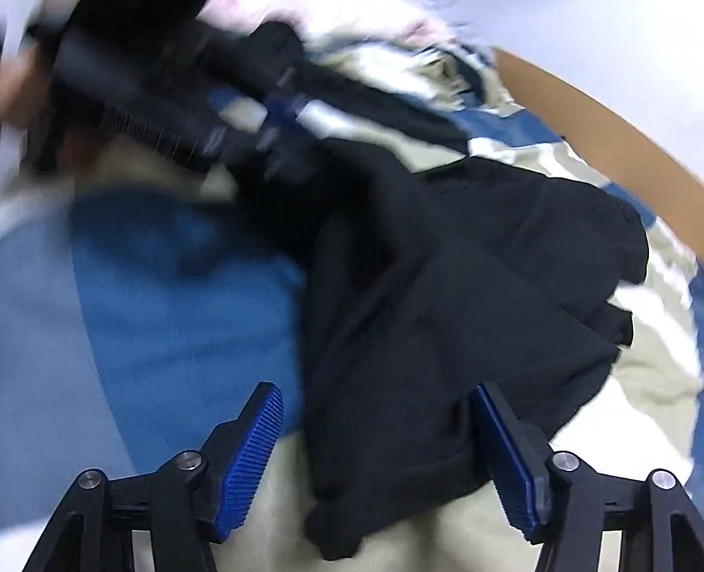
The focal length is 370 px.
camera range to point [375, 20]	70.6 centimeters
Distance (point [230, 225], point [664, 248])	88.7 centimeters
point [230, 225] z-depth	18.8 centimeters
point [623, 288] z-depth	35.3 centimeters
